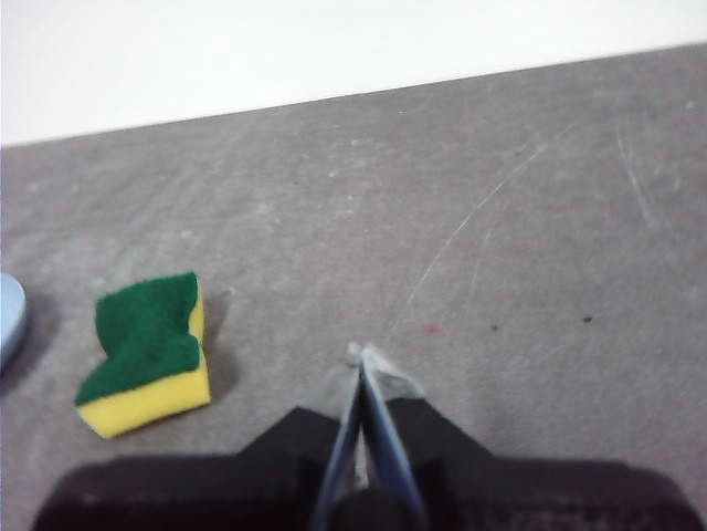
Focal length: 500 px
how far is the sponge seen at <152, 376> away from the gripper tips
roughly 17.6cm
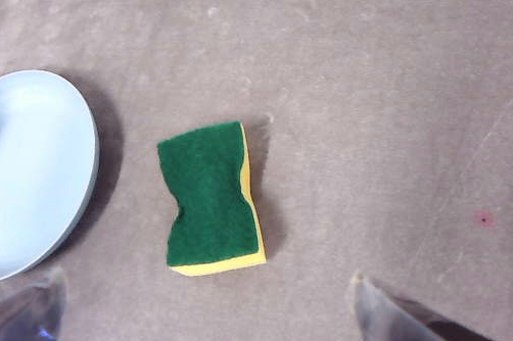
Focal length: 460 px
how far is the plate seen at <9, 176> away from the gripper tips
roughly 35.5cm
